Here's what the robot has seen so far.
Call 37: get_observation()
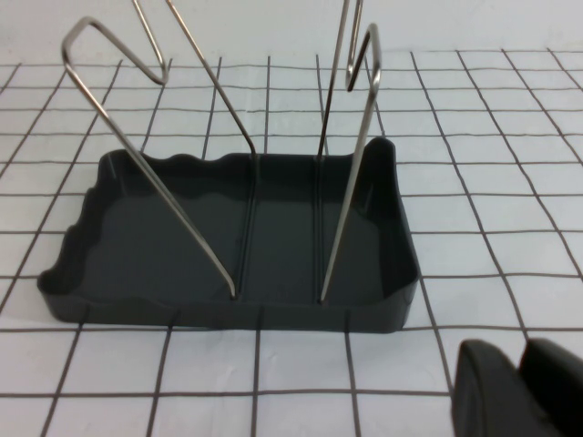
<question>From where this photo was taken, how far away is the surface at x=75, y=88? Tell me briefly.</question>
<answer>It's about 505 millimeters away.</answer>
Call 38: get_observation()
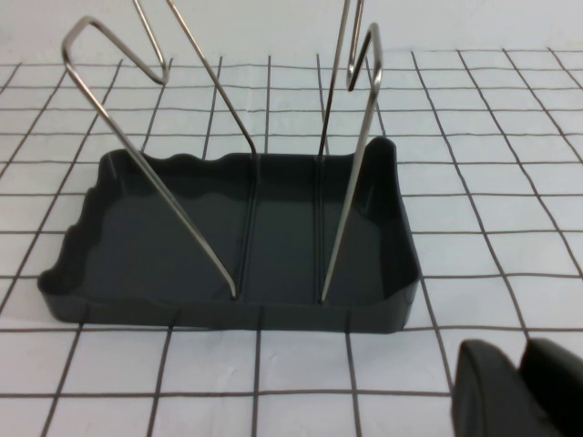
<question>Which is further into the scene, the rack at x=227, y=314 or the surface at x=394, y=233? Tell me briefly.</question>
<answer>The farther one is the surface at x=394, y=233.</answer>
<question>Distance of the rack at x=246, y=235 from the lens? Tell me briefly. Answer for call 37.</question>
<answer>The rack at x=246, y=235 sits about 361 millimeters away.</answer>
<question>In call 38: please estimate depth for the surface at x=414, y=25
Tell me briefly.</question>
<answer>Approximately 539 millimeters.</answer>
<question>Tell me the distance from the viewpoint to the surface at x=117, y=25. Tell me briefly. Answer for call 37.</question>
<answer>Roughly 520 millimeters from the viewpoint.</answer>
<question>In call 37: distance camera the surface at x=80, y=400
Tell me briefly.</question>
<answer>Maybe 276 millimeters.</answer>
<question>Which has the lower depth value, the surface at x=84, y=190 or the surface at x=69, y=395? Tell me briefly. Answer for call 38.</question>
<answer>The surface at x=69, y=395, by the look of it.</answer>
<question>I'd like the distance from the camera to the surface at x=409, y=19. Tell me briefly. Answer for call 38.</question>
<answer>About 533 millimeters.</answer>
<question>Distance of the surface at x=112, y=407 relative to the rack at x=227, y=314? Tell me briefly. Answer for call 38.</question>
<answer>72 millimeters</answer>
